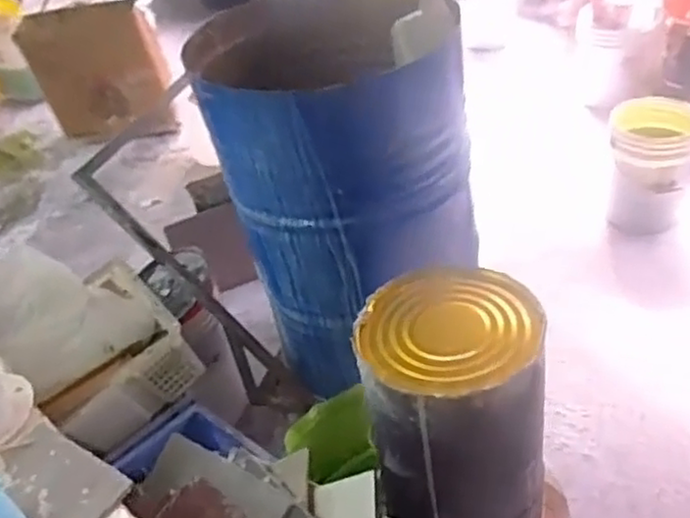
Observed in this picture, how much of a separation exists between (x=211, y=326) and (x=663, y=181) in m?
1.580

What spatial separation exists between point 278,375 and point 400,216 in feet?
2.086

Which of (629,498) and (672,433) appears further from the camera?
(672,433)

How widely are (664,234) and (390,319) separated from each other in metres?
1.753

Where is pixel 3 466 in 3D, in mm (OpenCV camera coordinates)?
(-457, 281, 955)

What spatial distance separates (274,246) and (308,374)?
420mm

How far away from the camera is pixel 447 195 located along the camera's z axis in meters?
1.541

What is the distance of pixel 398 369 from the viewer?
93.9cm

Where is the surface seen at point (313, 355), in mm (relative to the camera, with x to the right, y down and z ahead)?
(-77, 240, 1694)

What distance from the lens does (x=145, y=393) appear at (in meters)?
1.476

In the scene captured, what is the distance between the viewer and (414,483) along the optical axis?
1.013 m

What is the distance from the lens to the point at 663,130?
2.252 m

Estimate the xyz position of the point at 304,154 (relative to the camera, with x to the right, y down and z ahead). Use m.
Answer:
(-0.072, -0.189, 1.294)

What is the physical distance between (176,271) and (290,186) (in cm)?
43.6

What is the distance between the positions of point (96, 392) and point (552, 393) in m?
1.181

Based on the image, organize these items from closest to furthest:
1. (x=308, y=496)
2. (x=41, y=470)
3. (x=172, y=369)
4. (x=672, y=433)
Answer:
(x=41, y=470) → (x=308, y=496) → (x=172, y=369) → (x=672, y=433)

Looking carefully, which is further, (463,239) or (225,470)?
(463,239)

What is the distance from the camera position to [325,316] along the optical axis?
155.3cm

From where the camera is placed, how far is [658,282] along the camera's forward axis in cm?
236.5

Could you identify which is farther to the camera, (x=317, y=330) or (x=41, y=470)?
(x=317, y=330)

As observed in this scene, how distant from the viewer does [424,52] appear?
1357 millimetres

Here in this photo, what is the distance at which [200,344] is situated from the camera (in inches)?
74.49

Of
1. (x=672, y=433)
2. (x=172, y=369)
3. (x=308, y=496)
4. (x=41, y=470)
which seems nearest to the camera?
(x=41, y=470)
